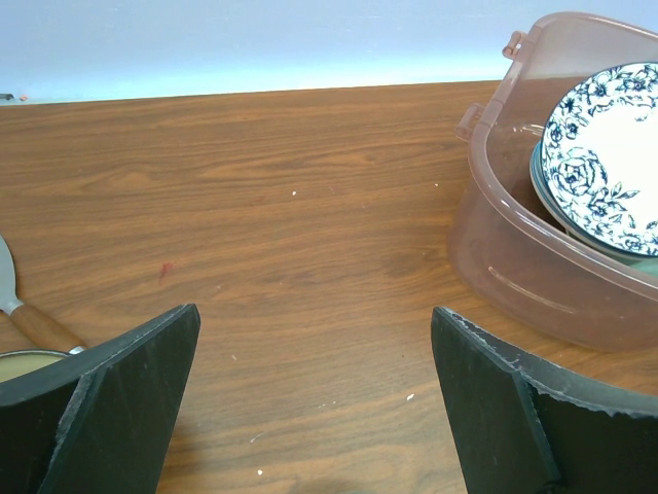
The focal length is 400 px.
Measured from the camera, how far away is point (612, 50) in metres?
0.518

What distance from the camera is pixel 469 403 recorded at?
10.8cm

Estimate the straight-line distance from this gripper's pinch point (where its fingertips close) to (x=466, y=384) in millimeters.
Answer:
60

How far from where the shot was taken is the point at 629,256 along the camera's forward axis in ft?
1.342

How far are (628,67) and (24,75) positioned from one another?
0.751m

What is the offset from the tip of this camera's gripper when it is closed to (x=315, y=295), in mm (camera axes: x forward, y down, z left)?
(280, 24, 14)

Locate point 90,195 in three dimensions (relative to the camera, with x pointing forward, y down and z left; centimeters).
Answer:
(47.0, -6.5, 28.9)

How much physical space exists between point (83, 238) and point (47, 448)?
17.09 inches

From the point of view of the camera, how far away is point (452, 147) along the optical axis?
0.580 m

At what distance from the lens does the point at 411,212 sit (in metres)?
0.506

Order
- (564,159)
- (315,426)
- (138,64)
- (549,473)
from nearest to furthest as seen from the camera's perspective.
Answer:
(549,473) < (315,426) < (564,159) < (138,64)

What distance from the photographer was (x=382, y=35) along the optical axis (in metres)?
0.609

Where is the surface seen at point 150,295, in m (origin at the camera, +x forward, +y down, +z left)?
(0.409, 0.047, 0.190)

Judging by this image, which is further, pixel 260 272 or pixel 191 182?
pixel 191 182

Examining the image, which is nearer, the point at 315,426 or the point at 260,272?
the point at 315,426

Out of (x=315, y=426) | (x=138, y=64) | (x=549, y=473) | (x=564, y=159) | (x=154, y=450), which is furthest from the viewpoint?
(x=138, y=64)

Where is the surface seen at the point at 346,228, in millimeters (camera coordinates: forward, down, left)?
(481, -26, -14)

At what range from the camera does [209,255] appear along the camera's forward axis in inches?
17.38

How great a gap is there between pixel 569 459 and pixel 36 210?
1.791 ft

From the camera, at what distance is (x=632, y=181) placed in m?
0.424

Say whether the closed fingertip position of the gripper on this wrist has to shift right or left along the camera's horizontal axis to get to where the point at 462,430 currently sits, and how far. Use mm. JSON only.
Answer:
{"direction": "right", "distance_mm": 45}

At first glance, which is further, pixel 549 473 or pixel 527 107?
pixel 527 107

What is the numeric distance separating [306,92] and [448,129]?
0.223 m

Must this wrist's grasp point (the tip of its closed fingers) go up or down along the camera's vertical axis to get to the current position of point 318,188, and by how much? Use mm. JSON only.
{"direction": "up", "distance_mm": 102}

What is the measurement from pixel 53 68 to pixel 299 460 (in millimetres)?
588

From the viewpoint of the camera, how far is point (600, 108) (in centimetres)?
43.7

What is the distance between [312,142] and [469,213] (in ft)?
0.837
